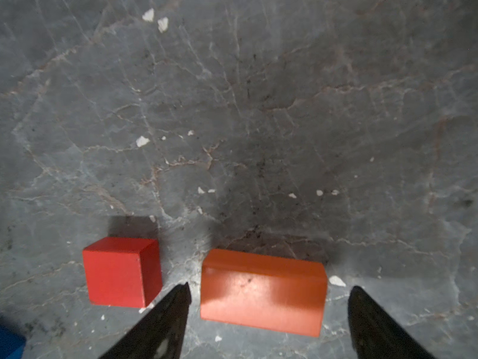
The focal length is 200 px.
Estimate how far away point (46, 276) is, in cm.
12.1
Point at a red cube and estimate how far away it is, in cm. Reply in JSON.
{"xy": [122, 266], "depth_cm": 9.8}
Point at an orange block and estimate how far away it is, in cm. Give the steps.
Pixel: (266, 292)
Opposite edges: (201, 282), (324, 300)
Size in the image = √((324 - 201)² + (300 - 282)²) = 124 px
True size ≈ 5.9 cm
Depth = focal length · true size / size in the image = 200 · 5.9 / 124 = 9.5 cm
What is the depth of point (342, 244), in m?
0.104
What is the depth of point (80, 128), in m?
0.104
